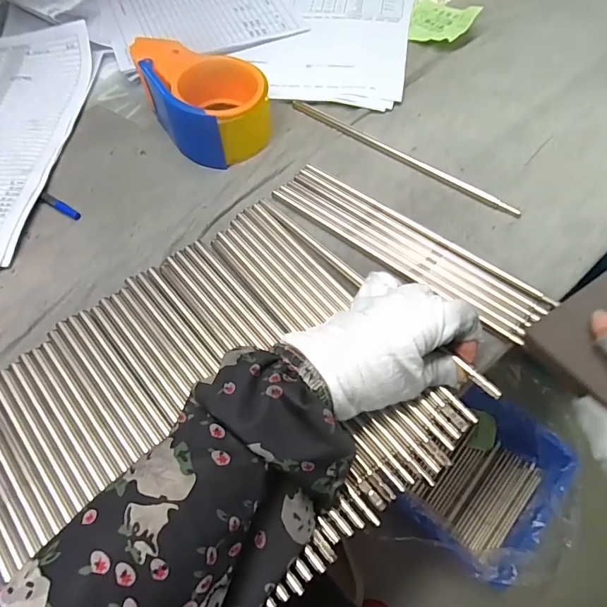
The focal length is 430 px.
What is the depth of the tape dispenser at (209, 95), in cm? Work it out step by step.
Edge pixels: (143, 87), (268, 87)
Physical size ≈ 11.5 cm
Size in pixels = 268 - 143 = 125 px
Distance = focal length × physical size / size in pixels = 430 × 11.5 / 125 = 39.6 cm
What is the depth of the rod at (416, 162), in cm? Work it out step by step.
Edge pixels: (292, 101), (521, 215)
Physical size ≈ 23.0 cm
Size in pixels = √((521 - 292)² + (215 - 101)²) = 256 px
Distance = focal length × physical size / size in pixels = 430 × 23.0 / 256 = 38.6 cm
